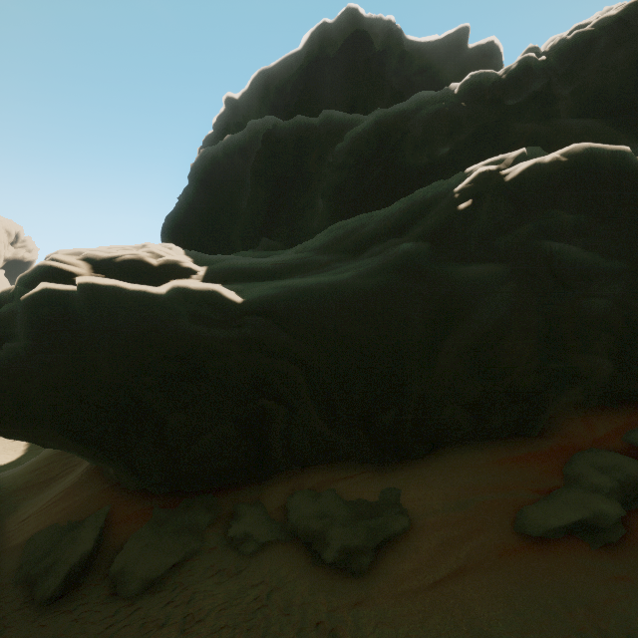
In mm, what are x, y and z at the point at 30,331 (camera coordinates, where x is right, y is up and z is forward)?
(-8955, -387, 9898)

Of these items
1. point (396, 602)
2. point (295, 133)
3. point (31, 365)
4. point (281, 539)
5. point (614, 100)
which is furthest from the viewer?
point (295, 133)

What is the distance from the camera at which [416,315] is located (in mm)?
8414

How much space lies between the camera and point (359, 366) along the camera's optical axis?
29.9 feet

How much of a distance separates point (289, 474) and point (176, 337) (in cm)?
616

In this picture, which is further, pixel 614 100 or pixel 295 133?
pixel 295 133

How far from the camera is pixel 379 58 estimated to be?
4162 cm

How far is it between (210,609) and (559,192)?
50.7ft

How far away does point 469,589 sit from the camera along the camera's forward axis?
21.2ft

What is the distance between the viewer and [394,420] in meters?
8.94

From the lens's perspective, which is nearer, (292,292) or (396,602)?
(396,602)

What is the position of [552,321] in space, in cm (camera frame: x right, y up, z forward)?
(743, -8, 1013)

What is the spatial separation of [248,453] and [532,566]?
8412 millimetres

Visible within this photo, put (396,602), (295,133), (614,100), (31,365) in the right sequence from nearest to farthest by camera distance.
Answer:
(396,602) < (31,365) < (614,100) < (295,133)

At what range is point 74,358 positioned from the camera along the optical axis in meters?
9.91

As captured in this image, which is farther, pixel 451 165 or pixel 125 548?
pixel 451 165

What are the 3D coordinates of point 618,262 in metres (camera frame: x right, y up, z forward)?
(7.97, 1.50, 8.49)

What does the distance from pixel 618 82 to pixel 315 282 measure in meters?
22.7

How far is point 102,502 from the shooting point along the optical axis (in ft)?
36.8

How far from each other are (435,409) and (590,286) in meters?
5.52

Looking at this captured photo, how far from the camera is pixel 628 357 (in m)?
10.1

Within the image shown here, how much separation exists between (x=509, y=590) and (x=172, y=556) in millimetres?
8592

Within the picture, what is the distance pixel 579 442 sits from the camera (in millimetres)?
9344
